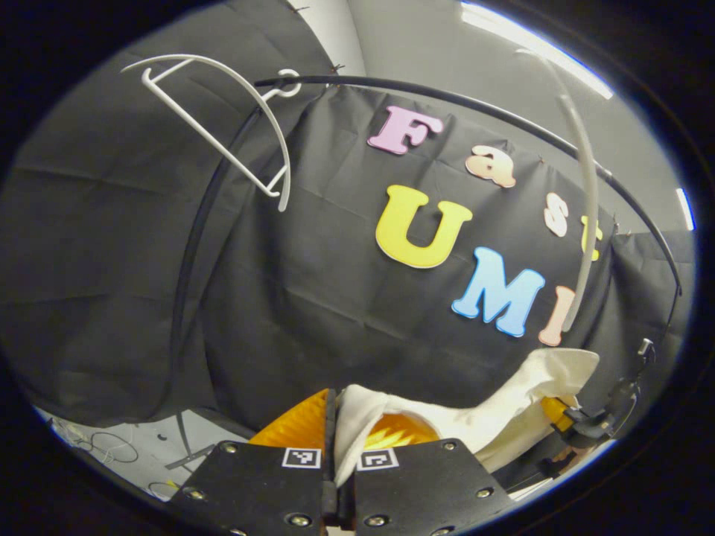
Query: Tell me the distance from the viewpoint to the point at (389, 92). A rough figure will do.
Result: Close to 91 centimetres.
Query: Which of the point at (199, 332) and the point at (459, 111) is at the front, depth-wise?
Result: I'd say the point at (199, 332).
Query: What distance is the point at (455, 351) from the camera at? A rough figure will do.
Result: It's 80 centimetres away.
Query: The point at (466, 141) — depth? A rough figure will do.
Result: 87 centimetres.
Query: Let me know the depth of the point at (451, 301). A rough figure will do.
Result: I'd estimate 82 centimetres.
